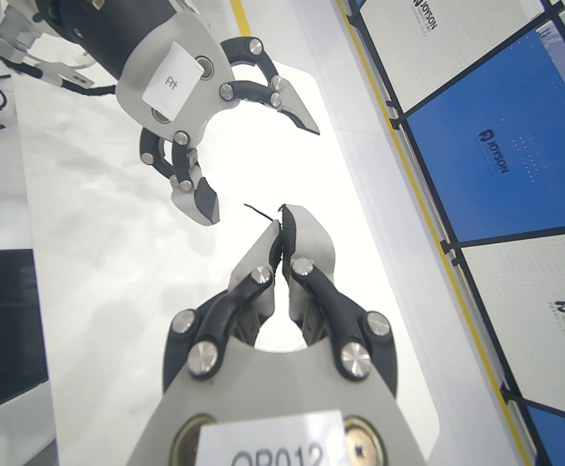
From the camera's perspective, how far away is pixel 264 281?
0.278 ft

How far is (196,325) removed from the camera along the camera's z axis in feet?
0.230

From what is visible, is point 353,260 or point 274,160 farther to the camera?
point 353,260

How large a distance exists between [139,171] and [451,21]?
2.772 metres

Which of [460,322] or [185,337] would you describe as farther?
[460,322]

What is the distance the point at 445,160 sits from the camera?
1938 millimetres

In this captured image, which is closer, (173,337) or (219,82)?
(173,337)

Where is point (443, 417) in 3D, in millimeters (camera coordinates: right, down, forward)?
(1148, 1435, 1447)

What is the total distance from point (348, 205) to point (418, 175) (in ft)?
6.923

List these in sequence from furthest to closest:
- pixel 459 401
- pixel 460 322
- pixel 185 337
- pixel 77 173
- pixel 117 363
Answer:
pixel 460 322 > pixel 459 401 > pixel 77 173 > pixel 117 363 > pixel 185 337

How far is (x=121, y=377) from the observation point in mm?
220

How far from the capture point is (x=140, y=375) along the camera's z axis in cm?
22.8

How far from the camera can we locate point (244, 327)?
3.11 inches

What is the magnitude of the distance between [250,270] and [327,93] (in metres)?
2.118

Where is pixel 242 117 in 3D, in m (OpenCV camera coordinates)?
(-0.091, -0.221, 0.414)

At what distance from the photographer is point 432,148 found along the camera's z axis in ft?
6.579

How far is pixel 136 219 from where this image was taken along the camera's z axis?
0.269 m

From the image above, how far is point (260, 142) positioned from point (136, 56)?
0.323m

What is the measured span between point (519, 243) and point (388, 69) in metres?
2.112

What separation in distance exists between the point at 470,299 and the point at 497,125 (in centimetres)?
158.3

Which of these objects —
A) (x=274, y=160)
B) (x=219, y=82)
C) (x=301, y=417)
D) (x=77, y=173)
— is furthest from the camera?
(x=274, y=160)

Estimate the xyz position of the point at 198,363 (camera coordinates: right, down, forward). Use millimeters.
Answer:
(-24, 39, 54)

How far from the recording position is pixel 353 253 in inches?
18.64
